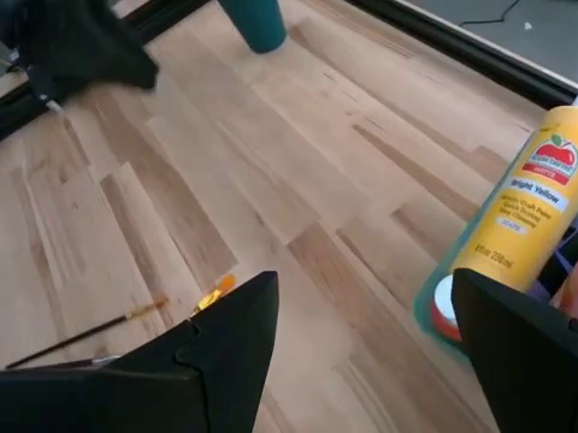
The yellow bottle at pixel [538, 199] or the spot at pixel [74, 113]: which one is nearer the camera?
the yellow bottle at pixel [538, 199]
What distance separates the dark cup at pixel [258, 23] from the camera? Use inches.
19.5 inches
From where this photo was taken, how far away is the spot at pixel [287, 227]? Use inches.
15.1 inches
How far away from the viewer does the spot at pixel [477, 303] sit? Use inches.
3.4 inches
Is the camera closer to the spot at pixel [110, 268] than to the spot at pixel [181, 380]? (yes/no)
no
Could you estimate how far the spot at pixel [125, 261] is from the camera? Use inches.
17.0 inches
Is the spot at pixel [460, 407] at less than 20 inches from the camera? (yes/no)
yes
